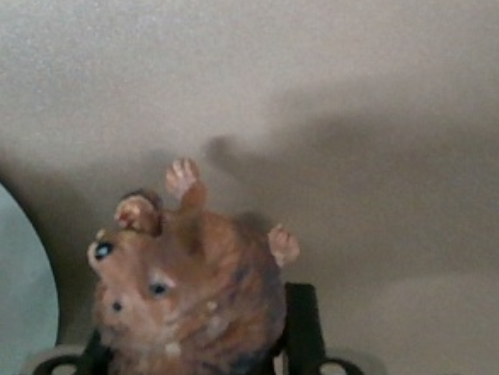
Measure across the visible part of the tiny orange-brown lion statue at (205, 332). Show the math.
True size ≈ 3.2 cm
Edges: (96, 320), (276, 341)
Size in pixels = √((276 − 96)² + (341 − 320)²) = 181 px
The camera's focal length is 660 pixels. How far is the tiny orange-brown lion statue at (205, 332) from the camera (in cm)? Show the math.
Distance = focal length × true size ÷ size in pixels = 660 × 3.2 ÷ 181 = 11.7 cm
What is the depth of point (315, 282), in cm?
19.8
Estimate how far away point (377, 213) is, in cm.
18.8
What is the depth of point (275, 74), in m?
0.182
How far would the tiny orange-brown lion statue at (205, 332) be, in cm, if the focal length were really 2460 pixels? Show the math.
Distance = focal length × true size ÷ size in pixels = 2460 × 3.2 ÷ 181 = 43.5 cm
